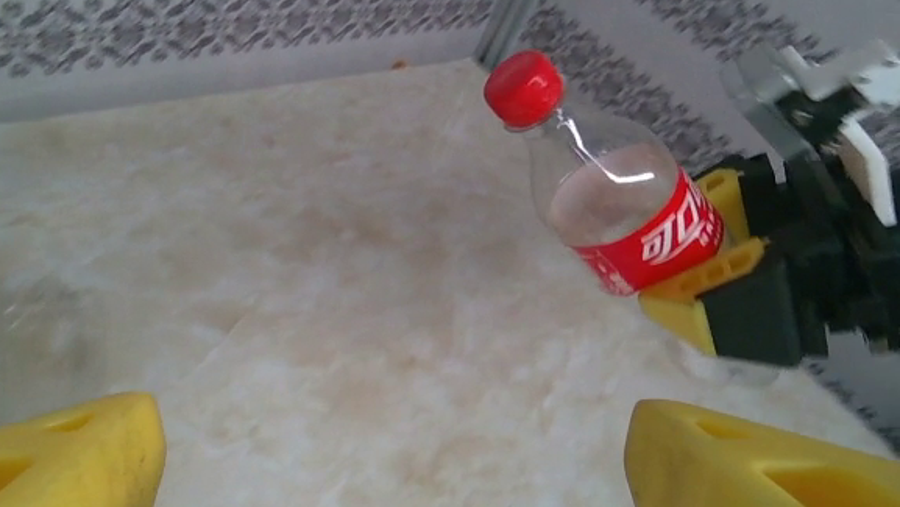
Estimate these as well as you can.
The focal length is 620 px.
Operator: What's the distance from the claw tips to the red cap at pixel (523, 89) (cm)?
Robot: roughly 17.9 centimeters
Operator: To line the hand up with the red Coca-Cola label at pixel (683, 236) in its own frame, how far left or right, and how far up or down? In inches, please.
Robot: 5.0 inches right and 2.3 inches down
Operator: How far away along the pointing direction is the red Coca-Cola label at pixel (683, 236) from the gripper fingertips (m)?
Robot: roughly 0.168 meters
